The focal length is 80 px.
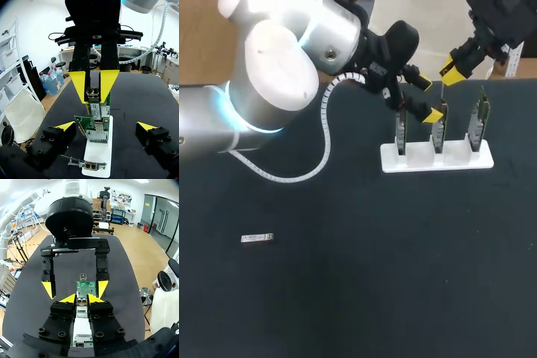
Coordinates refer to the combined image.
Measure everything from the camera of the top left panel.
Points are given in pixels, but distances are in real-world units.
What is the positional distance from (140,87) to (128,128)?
0.915ft

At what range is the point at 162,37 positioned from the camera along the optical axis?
5.016 ft

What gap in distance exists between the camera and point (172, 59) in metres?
1.086

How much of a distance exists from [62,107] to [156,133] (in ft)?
1.253

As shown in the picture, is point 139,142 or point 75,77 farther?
point 139,142

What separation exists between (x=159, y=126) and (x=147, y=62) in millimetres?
2697

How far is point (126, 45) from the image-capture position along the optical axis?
2027 millimetres

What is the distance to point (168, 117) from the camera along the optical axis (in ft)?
0.728

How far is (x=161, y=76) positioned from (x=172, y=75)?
53.0cm

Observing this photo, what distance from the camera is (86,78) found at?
10.6 centimetres

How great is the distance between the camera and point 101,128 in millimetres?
151

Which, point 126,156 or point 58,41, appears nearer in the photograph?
point 58,41

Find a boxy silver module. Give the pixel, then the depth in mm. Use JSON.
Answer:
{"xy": [92, 93], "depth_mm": 101}

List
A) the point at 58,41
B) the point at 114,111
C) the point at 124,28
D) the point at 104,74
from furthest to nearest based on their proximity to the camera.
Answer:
the point at 124,28 > the point at 114,111 > the point at 58,41 > the point at 104,74

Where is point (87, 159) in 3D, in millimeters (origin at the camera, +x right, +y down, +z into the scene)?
(-19, 204, 180)

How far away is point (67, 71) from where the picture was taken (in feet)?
8.910

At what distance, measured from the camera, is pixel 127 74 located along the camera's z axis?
0.561m

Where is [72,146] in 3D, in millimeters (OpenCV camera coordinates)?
(-66, 186, 224)
